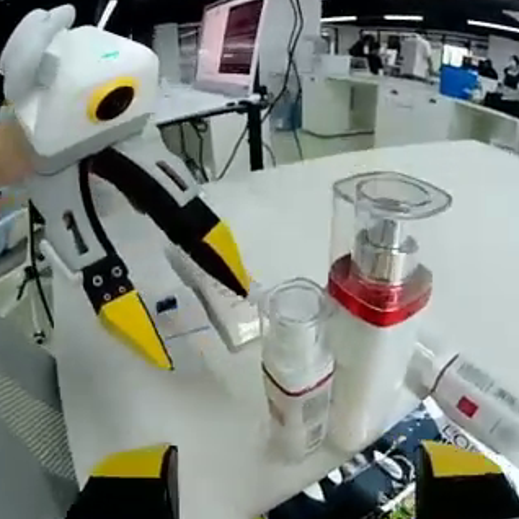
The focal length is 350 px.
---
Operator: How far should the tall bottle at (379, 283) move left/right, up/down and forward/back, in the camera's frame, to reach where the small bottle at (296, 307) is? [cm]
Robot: 3.2cm left / 0.9cm down / 0.8cm forward.
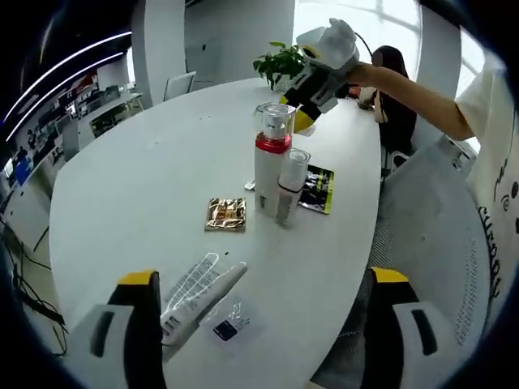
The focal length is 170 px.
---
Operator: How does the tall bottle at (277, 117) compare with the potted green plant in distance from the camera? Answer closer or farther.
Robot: Closer.
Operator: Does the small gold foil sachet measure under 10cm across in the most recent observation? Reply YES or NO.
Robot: YES.
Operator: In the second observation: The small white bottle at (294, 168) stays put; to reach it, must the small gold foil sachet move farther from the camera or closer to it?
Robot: Closer.
